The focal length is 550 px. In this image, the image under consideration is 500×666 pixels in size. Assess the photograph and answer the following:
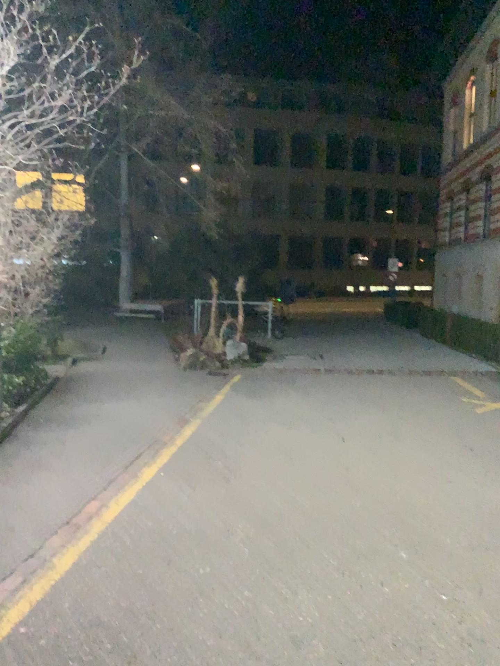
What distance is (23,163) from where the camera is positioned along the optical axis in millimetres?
4504

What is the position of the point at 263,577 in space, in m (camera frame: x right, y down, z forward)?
(0.08, 1.39, 3.07)

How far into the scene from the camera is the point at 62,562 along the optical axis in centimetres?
327

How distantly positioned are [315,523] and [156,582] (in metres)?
1.22

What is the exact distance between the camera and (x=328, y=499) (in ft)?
13.8

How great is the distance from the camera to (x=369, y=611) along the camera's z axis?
8.98ft

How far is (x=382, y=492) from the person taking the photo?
4359mm

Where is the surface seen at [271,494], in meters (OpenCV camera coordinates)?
(0.17, 1.31, 4.32)

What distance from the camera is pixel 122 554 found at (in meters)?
3.36

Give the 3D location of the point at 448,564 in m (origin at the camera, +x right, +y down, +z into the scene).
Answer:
(1.15, 1.38, 3.19)

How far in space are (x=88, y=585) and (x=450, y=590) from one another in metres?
1.93

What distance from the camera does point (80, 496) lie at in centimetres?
425

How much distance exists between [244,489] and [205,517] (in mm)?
610

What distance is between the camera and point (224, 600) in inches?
112

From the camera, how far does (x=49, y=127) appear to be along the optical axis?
434 cm
